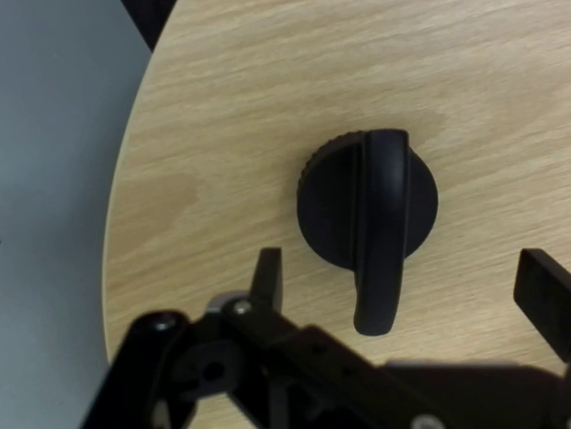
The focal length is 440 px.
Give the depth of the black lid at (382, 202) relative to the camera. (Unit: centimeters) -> about 17 cm
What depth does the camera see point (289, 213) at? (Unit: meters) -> about 0.23 m
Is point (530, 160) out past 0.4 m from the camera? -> no
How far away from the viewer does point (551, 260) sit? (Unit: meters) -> about 0.14 m
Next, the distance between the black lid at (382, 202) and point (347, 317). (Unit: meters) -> about 0.11 m
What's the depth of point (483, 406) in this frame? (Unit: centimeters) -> about 8 cm
